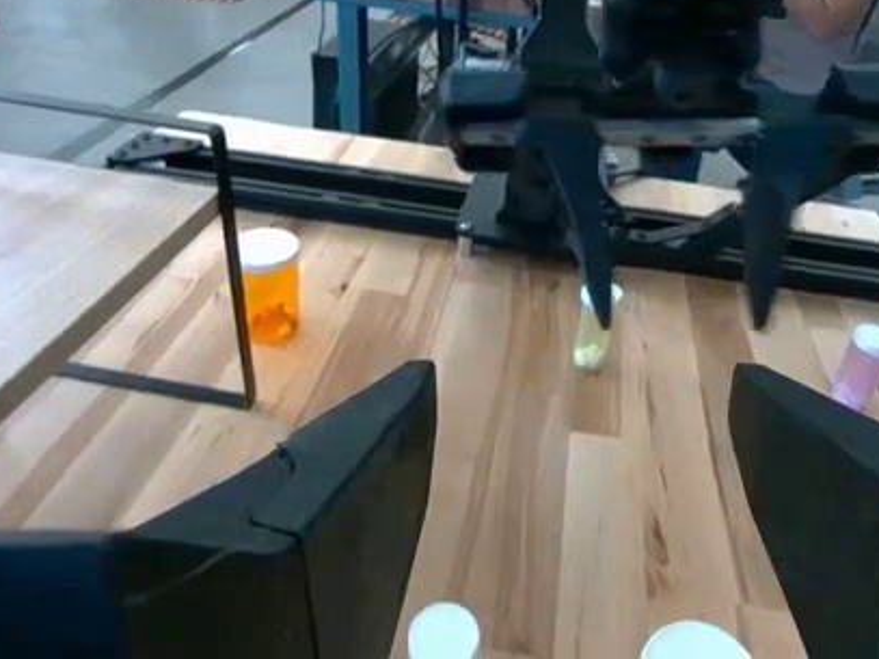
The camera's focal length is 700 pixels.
[request] Which side of the pink bottle at (871, 346) is the midpoint between the yellowish medicine bottle at (266, 245) and the pink bottle at (871, 346), left or right?
(A) right
(B) left
[reply] B
[request] If the robot shifts sideways to the camera's right, does it go toward or away from the pink bottle at (871, 346)?
(A) toward
(B) away from
[reply] A
[request] If the image were rotated 180 degrees, which side would the yellowish medicine bottle at (266, 245) be on, left or right?
(A) right
(B) left
[reply] A
